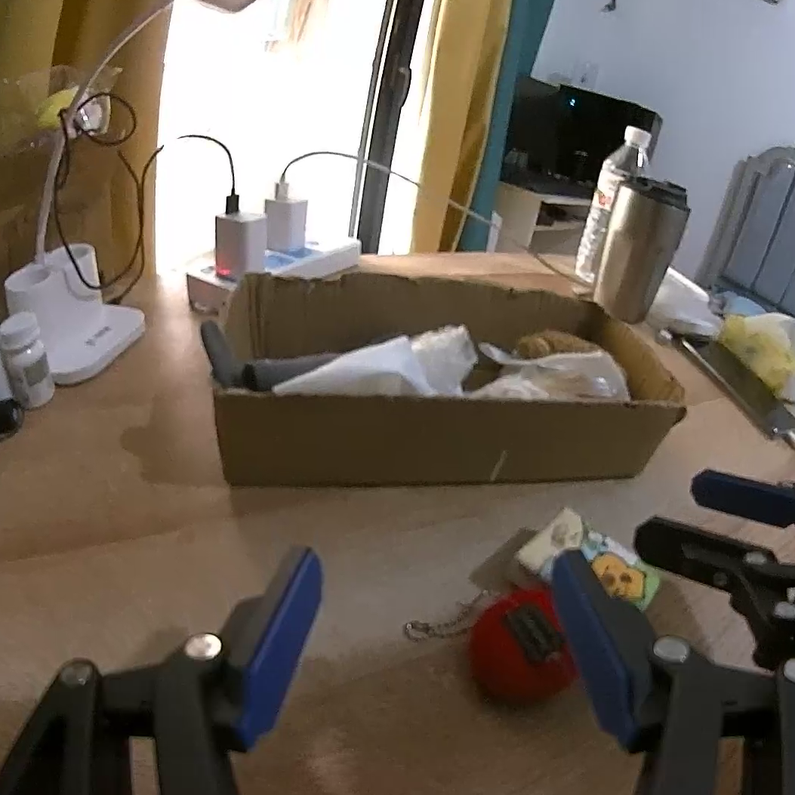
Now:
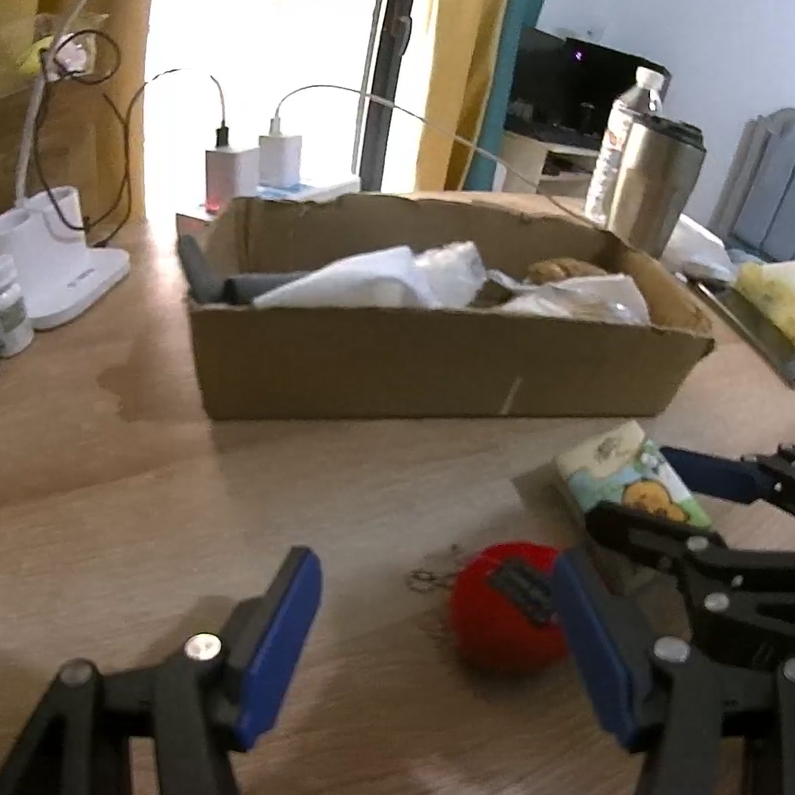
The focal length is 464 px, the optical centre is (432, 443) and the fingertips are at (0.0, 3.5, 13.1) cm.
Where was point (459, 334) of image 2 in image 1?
[451, 416]
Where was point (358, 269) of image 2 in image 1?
[363, 364]
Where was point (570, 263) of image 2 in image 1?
[555, 336]
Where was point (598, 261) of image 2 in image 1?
[581, 333]
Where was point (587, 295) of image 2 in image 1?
[568, 371]
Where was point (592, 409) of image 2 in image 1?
[573, 474]
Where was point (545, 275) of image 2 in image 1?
[531, 349]
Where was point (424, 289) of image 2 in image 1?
[421, 380]
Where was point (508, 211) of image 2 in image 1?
[498, 286]
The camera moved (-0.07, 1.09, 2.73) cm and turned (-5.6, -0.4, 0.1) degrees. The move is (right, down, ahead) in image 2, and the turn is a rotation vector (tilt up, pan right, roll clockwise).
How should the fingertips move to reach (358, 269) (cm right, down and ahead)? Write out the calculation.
Match in image 1: (363, 364)
Lens distortion: too large to triangulate
Estimated depth ~ 14.9 cm
Right of the camera ~ -2.5 cm
Down from the camera ~ -5.9 cm
Offset = (right, down, depth) - fingertips = (-2.5, -5.9, 14.9) - (0.0, 3.5, 13.1) = (-2.5, -9.4, 1.8) cm
Between the fingers? no
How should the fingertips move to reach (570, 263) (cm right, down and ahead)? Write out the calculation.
Match in image 1: (555, 336)
Lens distortion: too large to triangulate
Estimated depth ~ 26.1 cm
Right of the camera ~ 8.5 cm
Down from the camera ~ -11.1 cm
Offset = (right, down, depth) - fingertips = (8.5, -11.1, 26.1) - (0.0, 3.5, 13.1) = (8.5, -14.6, 13.0) cm
Between the fingers? no
